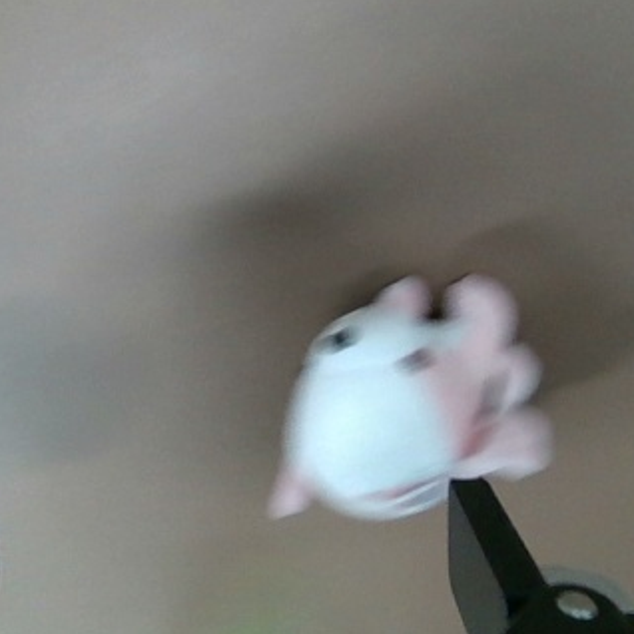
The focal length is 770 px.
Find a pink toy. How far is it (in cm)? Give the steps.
Location: (409, 401)
Opposite edges: (360, 309), (427, 507)
Size in pixels = sqrt((427 - 360)^2 + (507 - 309)^2) = 209 px
Real size: about 11.1 cm
Depth = focal length * real size / size in pixels = 770 * 11.1 / 209 = 40.9 cm
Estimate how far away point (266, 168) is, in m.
0.548
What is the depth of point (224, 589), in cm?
75.9
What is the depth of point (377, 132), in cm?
50.2
